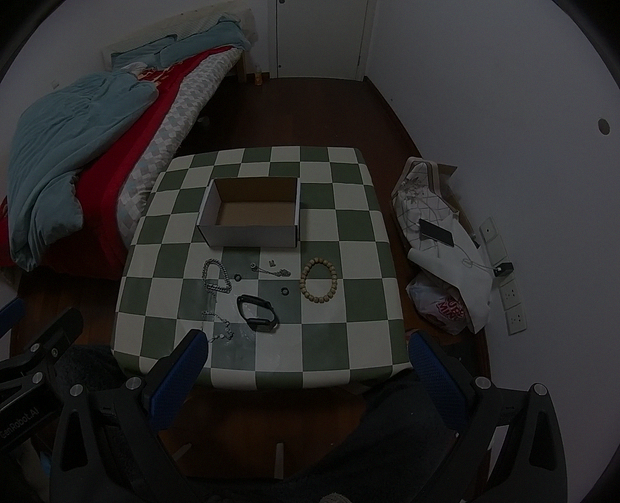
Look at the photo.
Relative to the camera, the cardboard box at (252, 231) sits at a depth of 0.393 m.
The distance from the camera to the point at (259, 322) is 0.343 m.
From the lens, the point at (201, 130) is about 1.315 m away.
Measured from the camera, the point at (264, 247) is 0.439 m away.
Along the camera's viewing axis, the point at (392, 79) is 1.297 m out.
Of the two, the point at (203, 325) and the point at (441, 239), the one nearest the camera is the point at (203, 325).
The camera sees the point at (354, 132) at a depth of 1.349 m.
